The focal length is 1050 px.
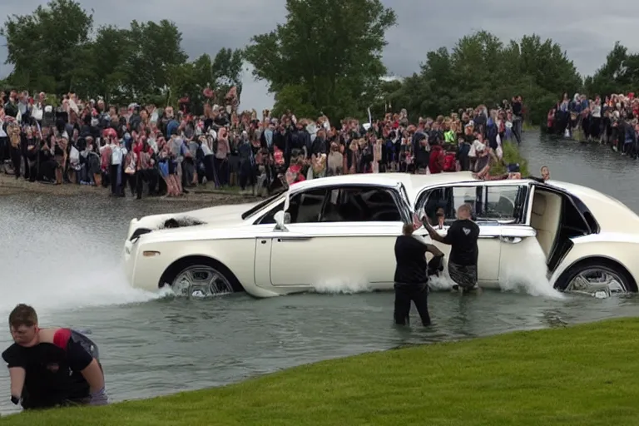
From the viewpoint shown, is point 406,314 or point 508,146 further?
point 508,146

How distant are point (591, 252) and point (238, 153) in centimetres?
1654

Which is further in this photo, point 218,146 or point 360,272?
point 218,146

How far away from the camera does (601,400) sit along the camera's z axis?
7.80 m

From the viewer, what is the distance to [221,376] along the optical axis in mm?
9984

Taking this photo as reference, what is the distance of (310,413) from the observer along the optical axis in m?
7.75

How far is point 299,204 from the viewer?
13.4m

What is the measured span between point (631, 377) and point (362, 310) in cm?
469

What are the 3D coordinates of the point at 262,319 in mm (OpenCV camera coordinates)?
(-675, 1256, 12453)

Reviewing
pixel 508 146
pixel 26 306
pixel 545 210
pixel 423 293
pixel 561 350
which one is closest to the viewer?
pixel 26 306

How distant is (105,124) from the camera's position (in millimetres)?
30406

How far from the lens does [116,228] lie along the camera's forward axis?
2117cm

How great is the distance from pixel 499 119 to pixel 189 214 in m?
21.5

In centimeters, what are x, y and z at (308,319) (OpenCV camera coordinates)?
(-13, 126, 1247)

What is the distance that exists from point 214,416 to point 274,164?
20364mm

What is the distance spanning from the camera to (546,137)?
42625mm

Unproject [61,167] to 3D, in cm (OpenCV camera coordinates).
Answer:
(-726, -128, 2967)

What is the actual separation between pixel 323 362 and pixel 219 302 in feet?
10.9

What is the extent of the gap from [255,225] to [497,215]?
3039 mm

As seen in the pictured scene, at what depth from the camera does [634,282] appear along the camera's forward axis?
13.0 meters

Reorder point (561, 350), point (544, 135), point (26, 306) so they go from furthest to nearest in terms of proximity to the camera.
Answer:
point (544, 135)
point (561, 350)
point (26, 306)

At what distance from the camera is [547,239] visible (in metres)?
13.5

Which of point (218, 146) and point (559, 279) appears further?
point (218, 146)
